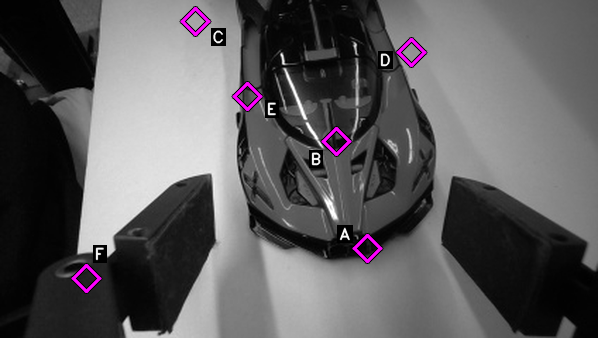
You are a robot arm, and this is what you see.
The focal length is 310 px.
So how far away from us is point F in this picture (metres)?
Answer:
0.054m
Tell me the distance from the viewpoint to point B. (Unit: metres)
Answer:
0.103m
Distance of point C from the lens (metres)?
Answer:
0.181m
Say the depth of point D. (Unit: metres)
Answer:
0.157m
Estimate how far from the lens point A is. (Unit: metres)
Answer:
0.100m
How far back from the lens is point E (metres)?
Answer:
0.112m
